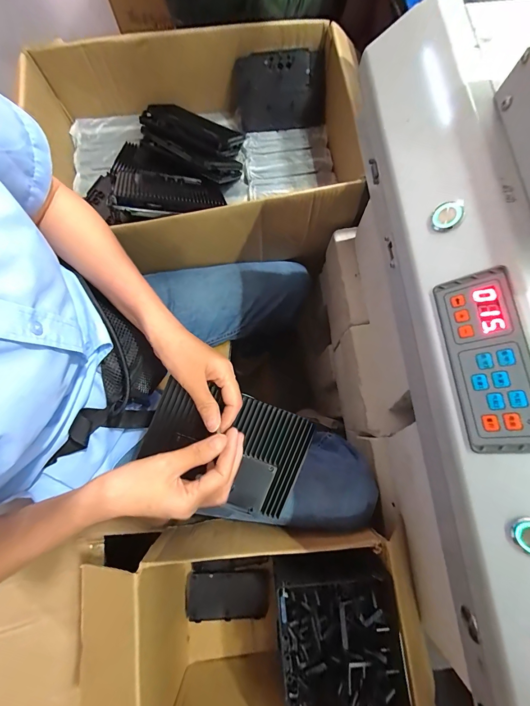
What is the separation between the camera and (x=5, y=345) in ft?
0.696

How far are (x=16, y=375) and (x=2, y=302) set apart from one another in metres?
0.053

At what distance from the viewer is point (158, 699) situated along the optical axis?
0.399 m

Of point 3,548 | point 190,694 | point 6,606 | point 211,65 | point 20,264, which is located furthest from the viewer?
point 211,65

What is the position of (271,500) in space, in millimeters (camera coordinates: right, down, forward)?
(8, 185, 379)

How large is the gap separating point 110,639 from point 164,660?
10.0 centimetres

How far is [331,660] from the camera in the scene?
0.366 meters

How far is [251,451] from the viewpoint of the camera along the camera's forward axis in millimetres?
371

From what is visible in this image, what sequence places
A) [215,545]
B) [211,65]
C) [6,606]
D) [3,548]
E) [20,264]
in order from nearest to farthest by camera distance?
[20,264] < [3,548] < [215,545] < [6,606] < [211,65]

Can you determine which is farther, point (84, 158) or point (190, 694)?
point (84, 158)

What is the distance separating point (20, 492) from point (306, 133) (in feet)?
2.876

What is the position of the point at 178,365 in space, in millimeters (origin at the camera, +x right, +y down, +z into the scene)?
(-92, 13, 324)

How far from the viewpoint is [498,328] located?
195 millimetres

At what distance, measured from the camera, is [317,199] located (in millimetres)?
521

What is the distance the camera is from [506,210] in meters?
0.203

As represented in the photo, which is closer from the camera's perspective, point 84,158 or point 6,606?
point 6,606

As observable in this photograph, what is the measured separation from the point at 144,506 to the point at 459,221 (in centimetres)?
34.5

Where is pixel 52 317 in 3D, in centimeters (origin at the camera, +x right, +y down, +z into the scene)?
(-17.7, -2.9, 25.2)

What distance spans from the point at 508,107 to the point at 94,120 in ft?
2.697

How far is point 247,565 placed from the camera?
1.791 feet

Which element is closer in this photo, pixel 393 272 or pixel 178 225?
pixel 393 272

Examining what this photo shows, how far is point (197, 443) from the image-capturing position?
0.309m

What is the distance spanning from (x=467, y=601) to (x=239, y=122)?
94.1cm
